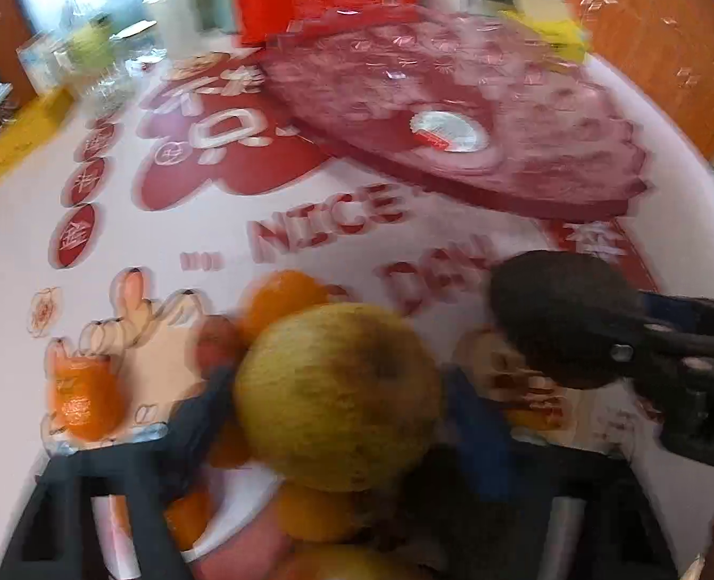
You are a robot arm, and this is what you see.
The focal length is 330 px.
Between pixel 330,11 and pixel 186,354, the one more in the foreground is pixel 186,354.
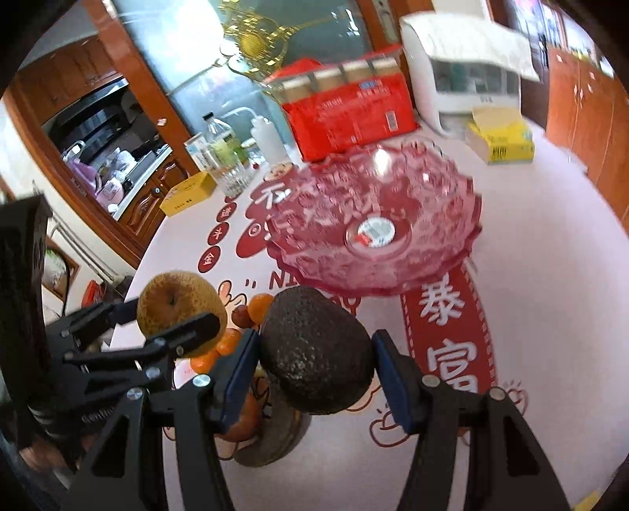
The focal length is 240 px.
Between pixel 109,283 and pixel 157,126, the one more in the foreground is pixel 157,126.
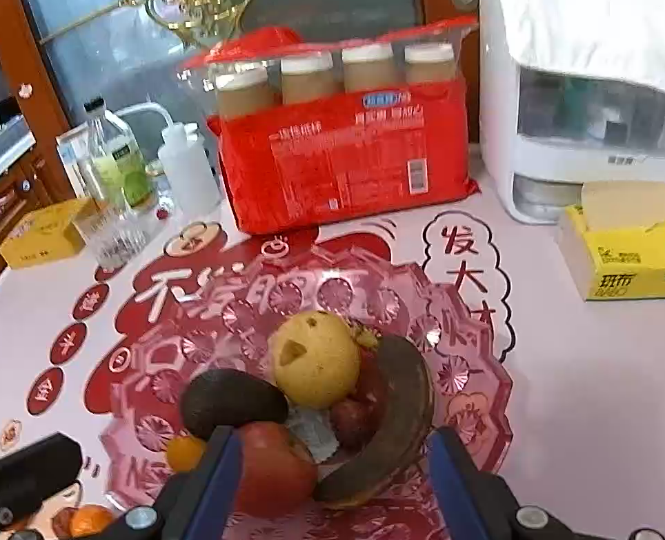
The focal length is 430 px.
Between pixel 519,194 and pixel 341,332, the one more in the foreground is pixel 341,332.
